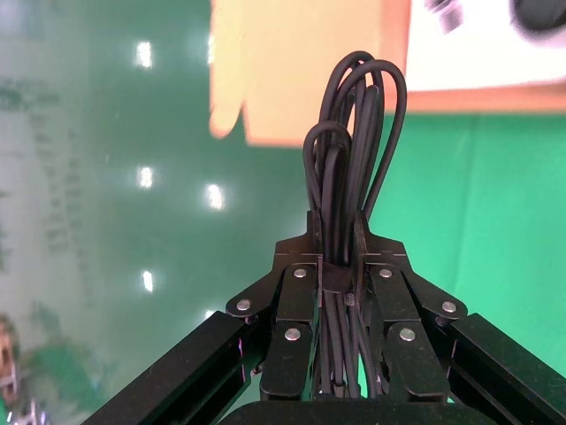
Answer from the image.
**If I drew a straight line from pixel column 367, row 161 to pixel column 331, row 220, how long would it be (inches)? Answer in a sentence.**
The distance separating pixel column 367, row 161 and pixel column 331, row 220 is roughly 1.1 in.

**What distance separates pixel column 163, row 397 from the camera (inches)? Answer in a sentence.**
From where the picture was taken, pixel column 163, row 397 is about 3.1 in away.

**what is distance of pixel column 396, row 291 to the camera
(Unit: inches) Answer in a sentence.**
The range from the camera to pixel column 396, row 291 is 4.3 in.

